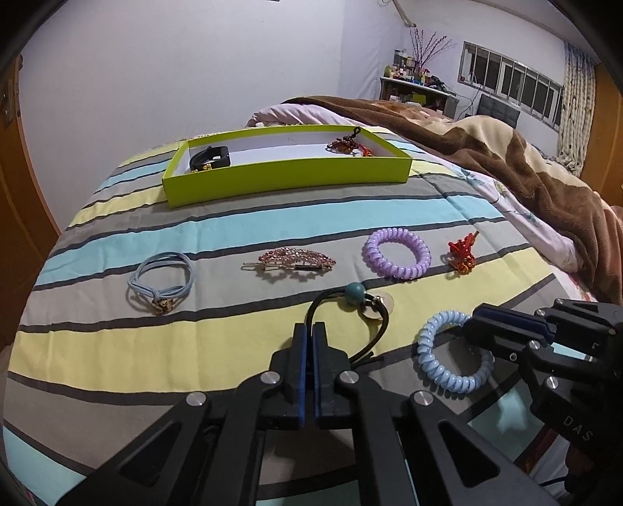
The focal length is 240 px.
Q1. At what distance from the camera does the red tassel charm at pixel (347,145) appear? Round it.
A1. 32 cm

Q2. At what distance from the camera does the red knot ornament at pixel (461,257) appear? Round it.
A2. 17 cm

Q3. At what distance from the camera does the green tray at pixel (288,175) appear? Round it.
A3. 22 cm

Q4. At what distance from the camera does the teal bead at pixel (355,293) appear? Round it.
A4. 14 cm

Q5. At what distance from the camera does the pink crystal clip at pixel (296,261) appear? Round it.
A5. 17 cm

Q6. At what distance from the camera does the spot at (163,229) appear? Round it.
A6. 19 cm

